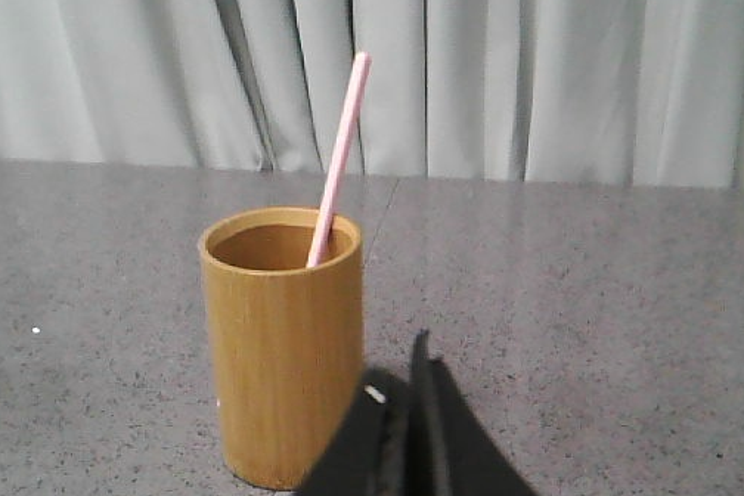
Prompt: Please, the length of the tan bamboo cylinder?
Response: 14.9 centimeters

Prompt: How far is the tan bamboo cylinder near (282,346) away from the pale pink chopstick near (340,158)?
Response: 9.9 centimeters

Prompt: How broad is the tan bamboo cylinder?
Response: 7.6 centimeters

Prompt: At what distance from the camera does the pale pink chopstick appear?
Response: 37.5 centimeters

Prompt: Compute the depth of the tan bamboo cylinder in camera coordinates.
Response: 34.7 centimeters

